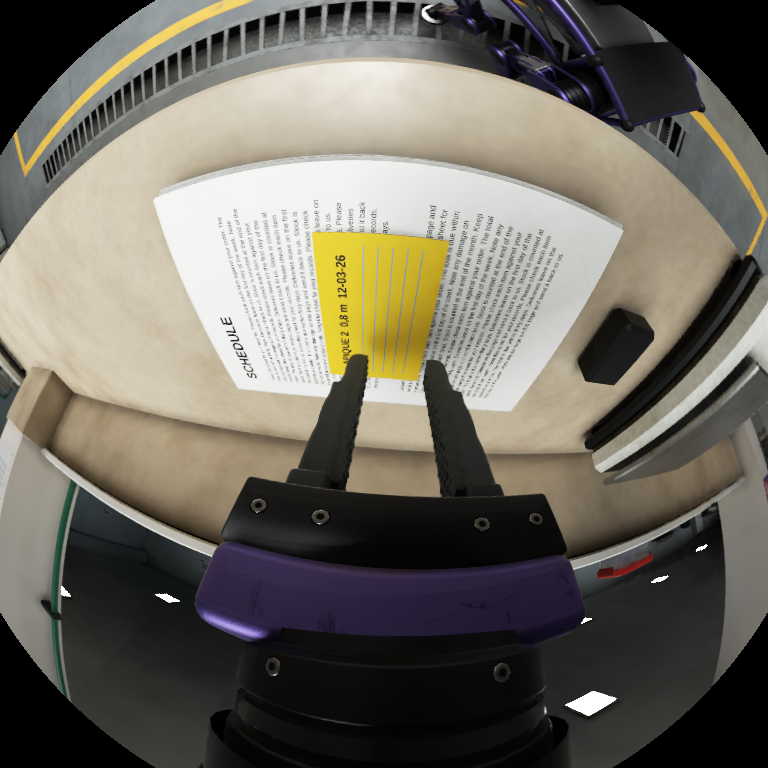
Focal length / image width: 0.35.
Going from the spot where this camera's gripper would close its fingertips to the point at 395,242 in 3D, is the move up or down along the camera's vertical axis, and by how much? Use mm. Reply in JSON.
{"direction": "up", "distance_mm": 68}

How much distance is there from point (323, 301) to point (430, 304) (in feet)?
0.230

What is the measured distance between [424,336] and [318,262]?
0.293 ft

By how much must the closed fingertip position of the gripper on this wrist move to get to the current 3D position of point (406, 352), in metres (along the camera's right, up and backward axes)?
(0.010, 0.015, -0.036)

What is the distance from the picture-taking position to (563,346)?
0.216 meters

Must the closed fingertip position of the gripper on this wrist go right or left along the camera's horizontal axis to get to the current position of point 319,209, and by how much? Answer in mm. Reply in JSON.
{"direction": "left", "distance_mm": 42}

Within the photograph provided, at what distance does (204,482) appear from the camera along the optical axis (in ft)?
1.175

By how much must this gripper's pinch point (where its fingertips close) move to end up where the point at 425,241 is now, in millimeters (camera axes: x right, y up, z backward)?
(15, 68, 36)

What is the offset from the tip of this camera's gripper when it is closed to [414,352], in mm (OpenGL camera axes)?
(16, 15, -36)

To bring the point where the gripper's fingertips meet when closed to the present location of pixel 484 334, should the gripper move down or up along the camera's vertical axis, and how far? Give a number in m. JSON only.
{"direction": "up", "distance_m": 0.027}

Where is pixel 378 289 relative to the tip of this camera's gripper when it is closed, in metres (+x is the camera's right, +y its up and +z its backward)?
(-0.011, 0.049, 0.008)

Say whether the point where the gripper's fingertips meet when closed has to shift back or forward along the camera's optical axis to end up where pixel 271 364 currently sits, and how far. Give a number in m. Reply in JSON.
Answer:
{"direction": "forward", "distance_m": 0.061}

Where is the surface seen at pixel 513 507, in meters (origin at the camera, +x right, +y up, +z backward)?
(0.033, -0.031, -0.058)

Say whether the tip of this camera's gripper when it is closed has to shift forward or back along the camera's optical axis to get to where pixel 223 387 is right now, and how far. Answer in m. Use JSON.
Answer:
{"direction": "forward", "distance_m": 0.144}

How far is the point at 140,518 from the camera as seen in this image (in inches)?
11.00

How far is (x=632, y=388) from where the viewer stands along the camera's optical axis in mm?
255

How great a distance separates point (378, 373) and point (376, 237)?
0.390 ft

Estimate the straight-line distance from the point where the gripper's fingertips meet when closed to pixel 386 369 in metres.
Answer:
0.055

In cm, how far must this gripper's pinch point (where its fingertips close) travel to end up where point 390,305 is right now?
4.2

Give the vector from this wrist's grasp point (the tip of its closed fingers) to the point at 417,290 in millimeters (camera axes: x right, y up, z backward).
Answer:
(13, 48, 9)
